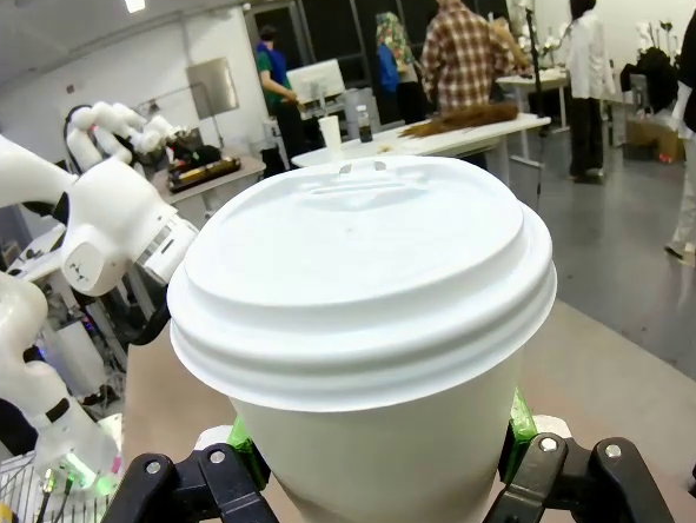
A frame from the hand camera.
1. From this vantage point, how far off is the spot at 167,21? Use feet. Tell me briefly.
Close to 16.0 feet.
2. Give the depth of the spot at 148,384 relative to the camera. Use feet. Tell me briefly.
About 2.3 feet.
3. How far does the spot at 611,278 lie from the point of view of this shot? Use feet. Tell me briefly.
7.1 feet.
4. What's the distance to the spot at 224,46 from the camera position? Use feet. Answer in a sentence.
It's roughly 17.4 feet from the lens.
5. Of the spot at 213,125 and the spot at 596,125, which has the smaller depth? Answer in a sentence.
It's the spot at 596,125.
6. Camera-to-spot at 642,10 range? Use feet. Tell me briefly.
Looks like 11.0 feet.
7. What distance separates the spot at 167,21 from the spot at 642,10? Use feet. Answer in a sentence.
I get 19.4 feet.
